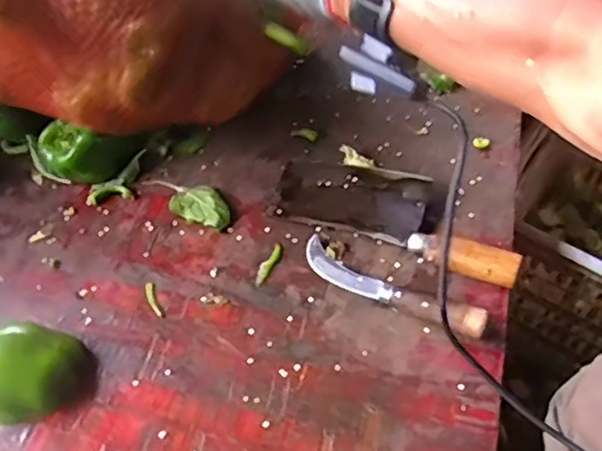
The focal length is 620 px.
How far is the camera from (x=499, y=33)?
1.179ft

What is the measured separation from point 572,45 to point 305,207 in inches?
12.87

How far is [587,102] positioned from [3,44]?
1.464 ft

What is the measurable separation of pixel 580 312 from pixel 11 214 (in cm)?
61.4

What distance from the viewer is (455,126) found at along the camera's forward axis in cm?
66.7

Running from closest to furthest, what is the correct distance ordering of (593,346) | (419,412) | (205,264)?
(419,412), (205,264), (593,346)

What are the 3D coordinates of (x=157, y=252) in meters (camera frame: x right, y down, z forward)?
(-0.131, 0.025, 0.599)

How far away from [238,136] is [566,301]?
0.424 m

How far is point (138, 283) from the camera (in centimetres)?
57.8

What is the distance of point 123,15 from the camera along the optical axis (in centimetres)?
49.7

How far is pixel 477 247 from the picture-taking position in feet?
1.726

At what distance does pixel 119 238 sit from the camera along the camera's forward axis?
613 mm

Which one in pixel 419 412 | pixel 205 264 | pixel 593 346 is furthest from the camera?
pixel 593 346

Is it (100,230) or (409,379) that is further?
(100,230)

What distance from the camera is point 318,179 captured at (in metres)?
0.618

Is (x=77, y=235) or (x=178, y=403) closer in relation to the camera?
(x=178, y=403)

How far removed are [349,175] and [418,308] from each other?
0.164m

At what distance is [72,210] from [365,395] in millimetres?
346

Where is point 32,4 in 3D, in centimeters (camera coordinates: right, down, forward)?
(-20.0, -16.7, 49.2)

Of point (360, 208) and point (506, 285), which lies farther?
point (360, 208)

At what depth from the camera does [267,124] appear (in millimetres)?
709

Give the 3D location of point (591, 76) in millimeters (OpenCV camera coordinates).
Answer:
(158, -81, 317)

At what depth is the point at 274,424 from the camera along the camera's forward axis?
0.489 m
